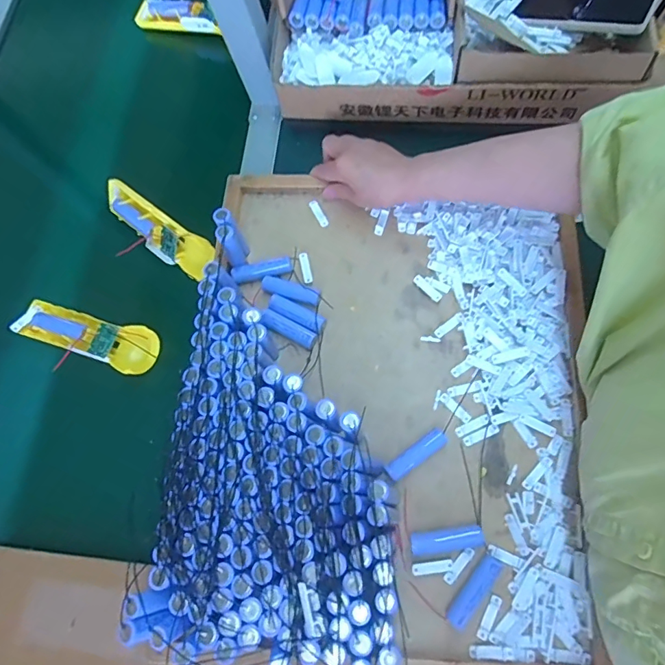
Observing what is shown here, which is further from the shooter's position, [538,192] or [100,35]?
[100,35]

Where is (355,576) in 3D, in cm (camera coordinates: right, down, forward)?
(2.0, 19.4, 36.9)

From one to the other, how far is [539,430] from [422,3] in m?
0.503

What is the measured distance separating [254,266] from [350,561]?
0.315 metres

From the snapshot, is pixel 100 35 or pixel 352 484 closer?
pixel 352 484

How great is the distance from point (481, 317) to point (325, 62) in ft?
1.108

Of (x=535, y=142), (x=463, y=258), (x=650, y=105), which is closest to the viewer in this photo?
(x=650, y=105)

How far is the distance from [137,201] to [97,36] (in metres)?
0.400

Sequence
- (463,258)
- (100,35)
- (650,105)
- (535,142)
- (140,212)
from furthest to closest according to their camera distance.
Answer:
(100,35) > (140,212) > (463,258) > (535,142) > (650,105)

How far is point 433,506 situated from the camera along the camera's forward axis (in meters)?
0.434

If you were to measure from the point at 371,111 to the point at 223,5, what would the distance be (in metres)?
0.184

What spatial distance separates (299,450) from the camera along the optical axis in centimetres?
40.7

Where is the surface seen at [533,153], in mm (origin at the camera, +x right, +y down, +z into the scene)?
(176, -156, 391)

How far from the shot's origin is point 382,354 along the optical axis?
1.607 ft

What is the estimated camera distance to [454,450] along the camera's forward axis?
1.461ft

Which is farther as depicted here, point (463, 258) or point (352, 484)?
point (463, 258)

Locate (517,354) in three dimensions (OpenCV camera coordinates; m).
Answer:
(0.186, 0.022, 0.448)

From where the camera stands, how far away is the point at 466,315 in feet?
1.576

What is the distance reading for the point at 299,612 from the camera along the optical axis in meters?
0.362

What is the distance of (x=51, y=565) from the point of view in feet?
1.522

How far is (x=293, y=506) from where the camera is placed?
393 millimetres

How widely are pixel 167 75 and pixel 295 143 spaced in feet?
1.194

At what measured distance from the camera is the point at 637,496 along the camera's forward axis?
11.08 inches
